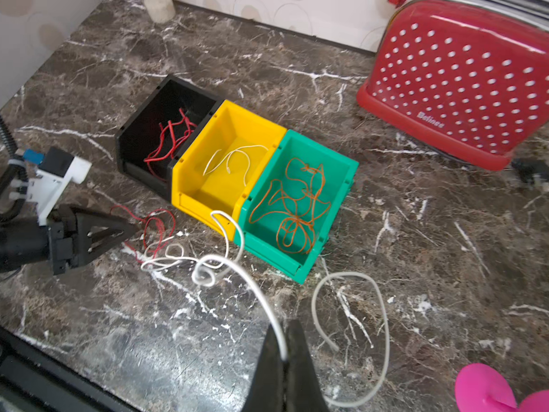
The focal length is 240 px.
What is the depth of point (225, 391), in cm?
32.6
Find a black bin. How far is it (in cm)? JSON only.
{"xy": [175, 94], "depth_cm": 44.5}
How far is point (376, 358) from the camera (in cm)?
33.4
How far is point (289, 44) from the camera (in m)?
0.549
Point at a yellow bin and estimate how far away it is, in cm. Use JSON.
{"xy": [234, 128], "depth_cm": 44.4}
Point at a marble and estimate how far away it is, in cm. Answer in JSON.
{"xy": [459, 239], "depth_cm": 38.6}
